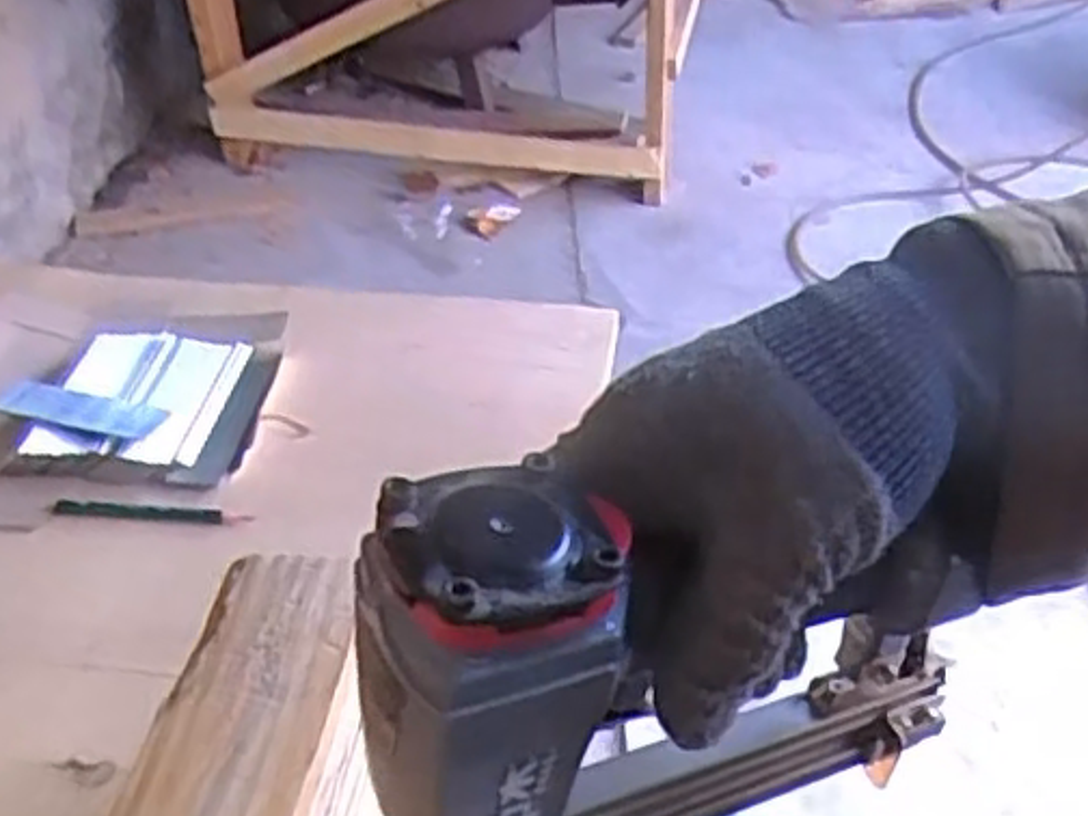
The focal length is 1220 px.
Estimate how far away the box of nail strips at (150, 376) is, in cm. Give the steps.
Opposite edges: (0, 408), (257, 428)
Real size across the view ≈ 15.1 cm
Size in pixels = sqrt((257 - 0)^2 + (428 - 408)^2) = 258 px
Depth = focal length * real size / size in pixels = 1220 * 15.1 / 258 = 71.4 cm
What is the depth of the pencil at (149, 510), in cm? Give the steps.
Opposite edges: (50, 506), (250, 519)
Real size across the view ≈ 11.0 cm
Size in pixels = sqrt((250 - 50)^2 + (519 - 506)^2) = 200 px
Depth = focal length * real size / size in pixels = 1220 * 11.0 / 200 = 67.1 cm
